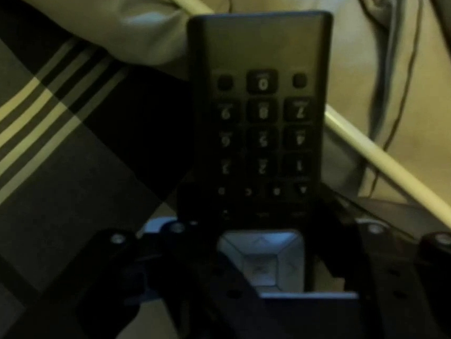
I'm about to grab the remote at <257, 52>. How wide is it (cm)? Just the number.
4.4

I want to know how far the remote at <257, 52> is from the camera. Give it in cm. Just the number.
12.7

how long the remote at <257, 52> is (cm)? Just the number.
7.5

